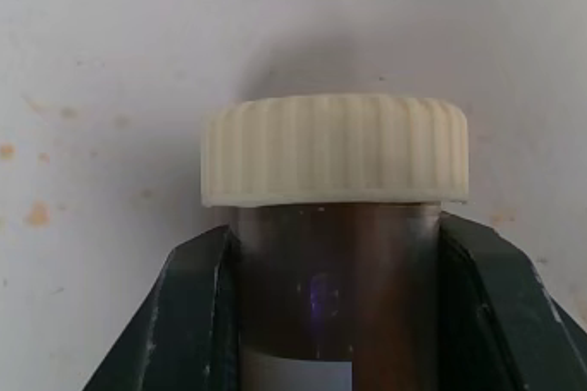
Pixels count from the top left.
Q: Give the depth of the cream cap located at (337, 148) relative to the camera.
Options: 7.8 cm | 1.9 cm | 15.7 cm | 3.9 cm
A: 7.8 cm
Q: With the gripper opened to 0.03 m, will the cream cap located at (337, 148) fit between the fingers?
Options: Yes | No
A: Yes
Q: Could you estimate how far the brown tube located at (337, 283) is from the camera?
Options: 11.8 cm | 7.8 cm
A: 7.8 cm
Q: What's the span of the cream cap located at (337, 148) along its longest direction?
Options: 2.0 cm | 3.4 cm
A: 3.4 cm
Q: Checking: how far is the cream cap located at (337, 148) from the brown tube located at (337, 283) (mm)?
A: 16 mm.
